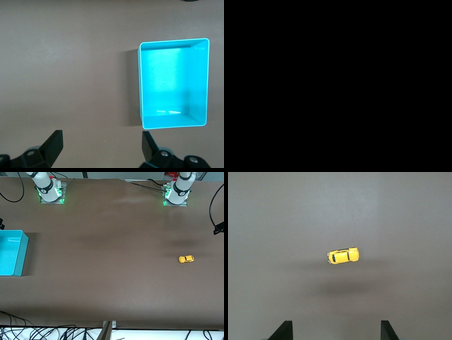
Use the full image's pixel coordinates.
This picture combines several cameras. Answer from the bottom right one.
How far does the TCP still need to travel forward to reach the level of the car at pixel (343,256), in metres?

0.346 metres

